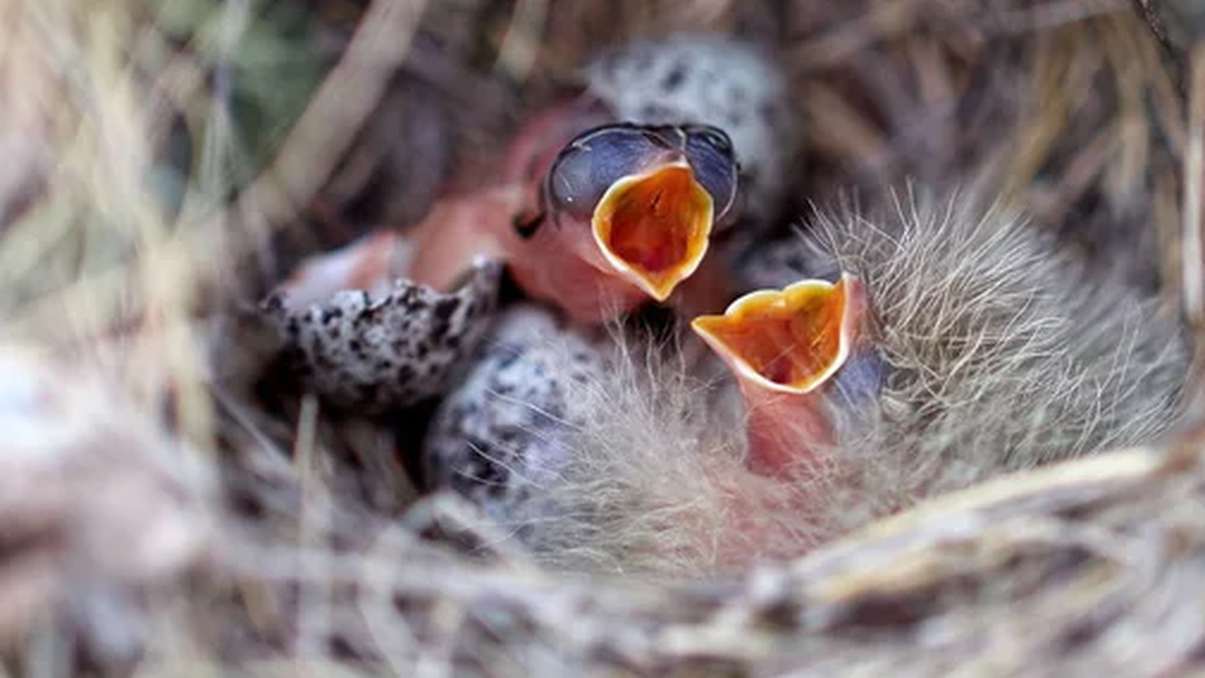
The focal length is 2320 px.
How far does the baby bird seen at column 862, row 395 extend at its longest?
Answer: It's 0.057 meters long.
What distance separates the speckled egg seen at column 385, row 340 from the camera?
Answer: Depth: 0.205 meters.
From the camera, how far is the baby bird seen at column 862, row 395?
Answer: I'd say 0.196 meters.
